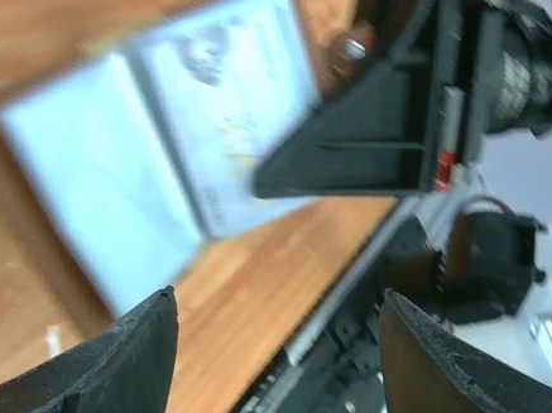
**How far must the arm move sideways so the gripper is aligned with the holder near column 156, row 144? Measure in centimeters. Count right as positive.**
-5.1

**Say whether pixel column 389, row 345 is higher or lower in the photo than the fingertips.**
lower

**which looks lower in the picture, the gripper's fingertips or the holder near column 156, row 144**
the gripper's fingertips

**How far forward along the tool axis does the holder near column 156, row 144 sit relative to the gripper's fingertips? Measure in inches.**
3.5

